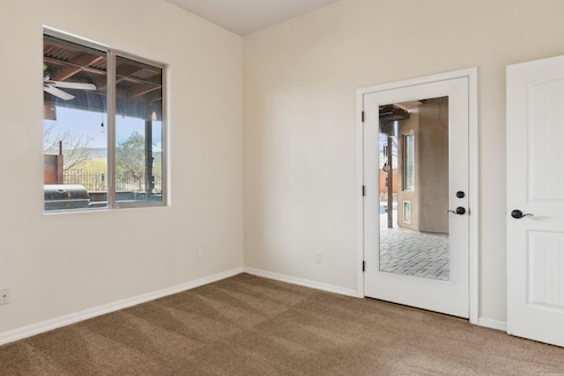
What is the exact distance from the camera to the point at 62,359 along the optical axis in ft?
7.71

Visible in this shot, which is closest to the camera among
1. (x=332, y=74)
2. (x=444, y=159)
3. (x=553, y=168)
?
(x=553, y=168)

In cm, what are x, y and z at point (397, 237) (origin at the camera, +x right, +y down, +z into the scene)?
(113, 48, 358)

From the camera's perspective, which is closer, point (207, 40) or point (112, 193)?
point (112, 193)

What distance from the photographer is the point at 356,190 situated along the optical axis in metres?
3.78

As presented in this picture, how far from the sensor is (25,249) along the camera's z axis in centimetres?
267

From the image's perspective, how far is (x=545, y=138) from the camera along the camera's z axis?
2759mm

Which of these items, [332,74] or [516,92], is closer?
[516,92]

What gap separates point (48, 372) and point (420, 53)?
3.89m

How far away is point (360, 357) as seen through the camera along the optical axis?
251cm

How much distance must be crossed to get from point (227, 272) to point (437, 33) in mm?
3468

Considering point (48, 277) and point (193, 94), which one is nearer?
point (48, 277)

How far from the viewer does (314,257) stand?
4118 millimetres

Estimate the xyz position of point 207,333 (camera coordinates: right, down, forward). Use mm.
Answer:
(-608, 1164, 2831)

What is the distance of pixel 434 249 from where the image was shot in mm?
3382

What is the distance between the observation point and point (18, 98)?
262 centimetres

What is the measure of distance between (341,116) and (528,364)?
2581mm

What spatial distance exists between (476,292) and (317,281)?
1574mm

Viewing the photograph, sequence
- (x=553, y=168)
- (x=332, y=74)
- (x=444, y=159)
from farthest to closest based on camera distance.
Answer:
(x=332, y=74) → (x=444, y=159) → (x=553, y=168)

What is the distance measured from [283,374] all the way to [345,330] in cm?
85

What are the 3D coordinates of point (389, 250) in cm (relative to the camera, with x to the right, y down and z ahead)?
(106, 62, 362)

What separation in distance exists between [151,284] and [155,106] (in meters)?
1.88

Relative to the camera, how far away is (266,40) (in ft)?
14.6
